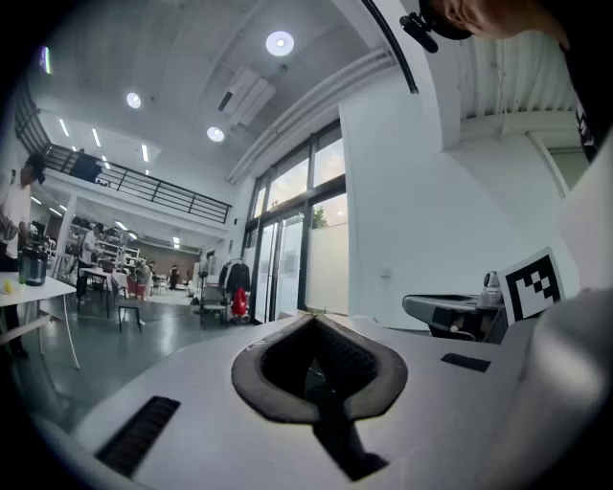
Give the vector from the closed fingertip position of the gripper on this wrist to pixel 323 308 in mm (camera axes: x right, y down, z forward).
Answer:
(154, 921, 1833)

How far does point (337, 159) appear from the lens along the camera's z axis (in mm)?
2476

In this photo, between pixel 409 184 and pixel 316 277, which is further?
pixel 316 277

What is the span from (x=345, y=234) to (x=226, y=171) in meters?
5.573

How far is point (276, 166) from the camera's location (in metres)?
4.141

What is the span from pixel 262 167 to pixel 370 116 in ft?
12.078

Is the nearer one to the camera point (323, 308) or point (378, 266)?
point (378, 266)

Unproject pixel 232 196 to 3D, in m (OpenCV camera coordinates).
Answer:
(-3.219, -1.770, 5.311)

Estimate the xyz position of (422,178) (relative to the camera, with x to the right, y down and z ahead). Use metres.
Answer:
(1.065, -0.595, 1.131)

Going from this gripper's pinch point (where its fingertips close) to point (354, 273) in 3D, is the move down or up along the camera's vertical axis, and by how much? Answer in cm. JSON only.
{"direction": "down", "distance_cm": 28.3}

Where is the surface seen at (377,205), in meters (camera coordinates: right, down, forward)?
(0.688, -0.366, 1.416)

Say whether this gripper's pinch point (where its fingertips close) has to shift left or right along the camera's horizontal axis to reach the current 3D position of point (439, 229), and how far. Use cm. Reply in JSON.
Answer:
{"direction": "right", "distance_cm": 105.9}

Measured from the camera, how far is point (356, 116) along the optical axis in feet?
6.160

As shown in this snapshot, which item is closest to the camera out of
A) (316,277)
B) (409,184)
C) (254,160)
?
(409,184)

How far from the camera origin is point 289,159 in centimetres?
371.1

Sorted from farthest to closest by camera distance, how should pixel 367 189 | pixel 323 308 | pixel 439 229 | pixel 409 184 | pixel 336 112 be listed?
pixel 336 112
pixel 323 308
pixel 367 189
pixel 409 184
pixel 439 229

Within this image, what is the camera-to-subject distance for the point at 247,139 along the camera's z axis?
4116 mm

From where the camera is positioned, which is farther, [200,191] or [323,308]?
[200,191]

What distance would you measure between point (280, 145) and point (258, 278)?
3538 millimetres

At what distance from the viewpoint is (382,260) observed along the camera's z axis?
1277mm

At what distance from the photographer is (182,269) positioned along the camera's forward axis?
5.323 metres

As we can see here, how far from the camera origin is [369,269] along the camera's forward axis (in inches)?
53.08

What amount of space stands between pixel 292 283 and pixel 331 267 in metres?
0.841

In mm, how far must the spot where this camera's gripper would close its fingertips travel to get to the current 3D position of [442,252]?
1337

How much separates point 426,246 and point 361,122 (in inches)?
79.70

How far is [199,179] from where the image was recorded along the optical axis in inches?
171.75

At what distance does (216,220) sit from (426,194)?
5.878m
